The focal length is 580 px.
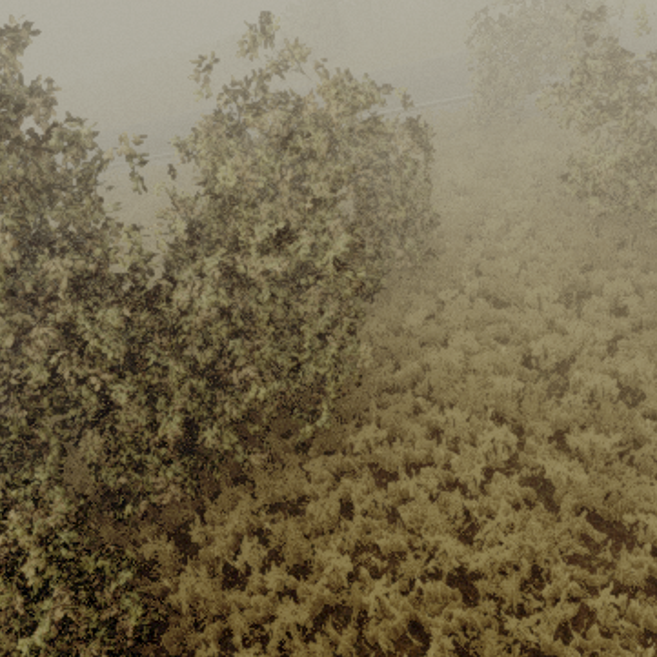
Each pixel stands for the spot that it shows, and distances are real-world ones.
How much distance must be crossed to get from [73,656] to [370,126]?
26.5ft

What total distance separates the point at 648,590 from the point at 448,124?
635 inches

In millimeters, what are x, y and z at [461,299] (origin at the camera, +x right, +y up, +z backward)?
(2579, 584, -11440)

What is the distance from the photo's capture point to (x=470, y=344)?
1018 cm

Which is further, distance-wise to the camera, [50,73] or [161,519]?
[50,73]

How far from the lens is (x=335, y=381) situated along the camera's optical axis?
345 inches

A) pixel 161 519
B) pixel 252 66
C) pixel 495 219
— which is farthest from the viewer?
pixel 252 66

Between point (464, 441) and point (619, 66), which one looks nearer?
point (464, 441)

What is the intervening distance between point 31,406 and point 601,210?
34.9ft

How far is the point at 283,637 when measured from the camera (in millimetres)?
6931

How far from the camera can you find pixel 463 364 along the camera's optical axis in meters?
9.78

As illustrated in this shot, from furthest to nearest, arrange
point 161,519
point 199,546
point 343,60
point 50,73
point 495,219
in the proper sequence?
point 50,73 → point 343,60 → point 495,219 → point 161,519 → point 199,546

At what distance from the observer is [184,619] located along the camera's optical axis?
298 inches

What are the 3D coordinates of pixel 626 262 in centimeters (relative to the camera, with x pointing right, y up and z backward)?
(577, 129, -1143)

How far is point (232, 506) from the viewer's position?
8805mm

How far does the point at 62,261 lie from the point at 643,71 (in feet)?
35.8

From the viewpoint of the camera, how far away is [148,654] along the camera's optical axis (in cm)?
752

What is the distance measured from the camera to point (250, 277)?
8.64m

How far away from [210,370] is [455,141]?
12608 millimetres

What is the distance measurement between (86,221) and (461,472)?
682 centimetres

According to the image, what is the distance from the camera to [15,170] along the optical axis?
7361 mm

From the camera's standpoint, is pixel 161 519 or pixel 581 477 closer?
pixel 581 477
